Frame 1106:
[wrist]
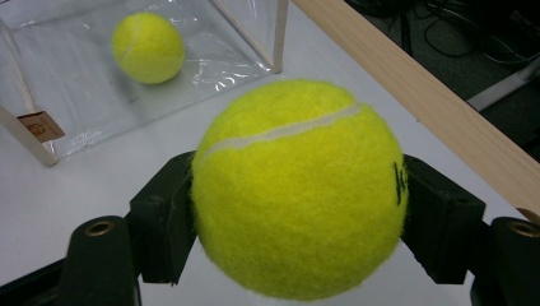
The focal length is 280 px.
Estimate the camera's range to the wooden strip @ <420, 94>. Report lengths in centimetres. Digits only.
34.3

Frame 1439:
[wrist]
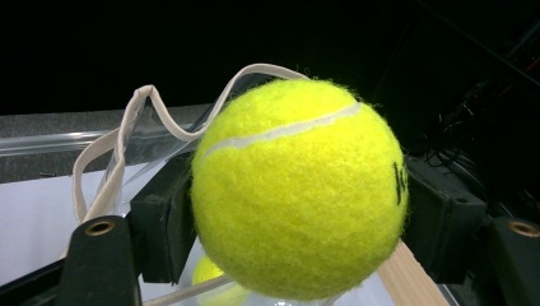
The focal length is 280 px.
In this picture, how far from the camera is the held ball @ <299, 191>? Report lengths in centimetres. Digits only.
6.4

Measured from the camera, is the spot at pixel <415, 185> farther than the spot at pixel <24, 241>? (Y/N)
N

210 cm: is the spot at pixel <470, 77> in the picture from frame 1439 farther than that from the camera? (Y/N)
N

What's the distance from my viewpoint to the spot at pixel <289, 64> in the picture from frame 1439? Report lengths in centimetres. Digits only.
133.4

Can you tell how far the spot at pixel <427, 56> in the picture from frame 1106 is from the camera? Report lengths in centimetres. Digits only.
131.1

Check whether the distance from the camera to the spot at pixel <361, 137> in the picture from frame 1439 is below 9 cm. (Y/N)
Y

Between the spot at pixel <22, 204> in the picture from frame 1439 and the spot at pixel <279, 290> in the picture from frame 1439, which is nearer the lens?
spot at pixel <279, 290> in the picture from frame 1439

